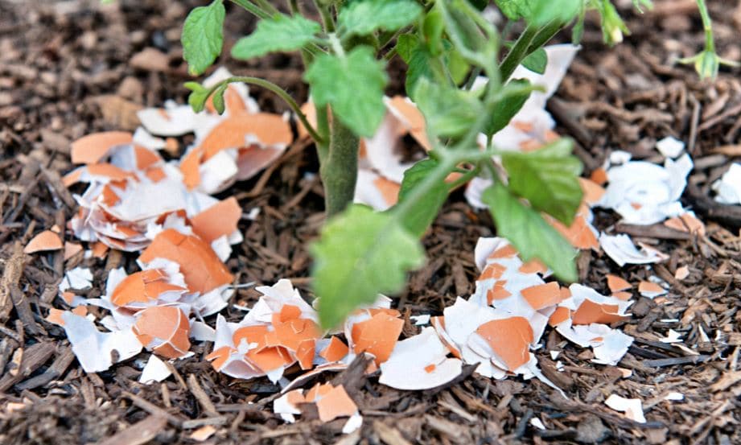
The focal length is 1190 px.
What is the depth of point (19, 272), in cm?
53.9
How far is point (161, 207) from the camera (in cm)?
57.4
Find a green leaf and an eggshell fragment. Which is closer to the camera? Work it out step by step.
Green leaf: pixel (360, 261), depth ≈ 39.3 cm
Eggshell fragment: pixel (189, 260), depth ≈ 54.6 cm
Compare the depths: 39.3 < 54.6
Closer: green leaf
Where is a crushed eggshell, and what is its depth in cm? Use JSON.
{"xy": [419, 363], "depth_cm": 49.2}
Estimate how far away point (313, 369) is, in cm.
49.6
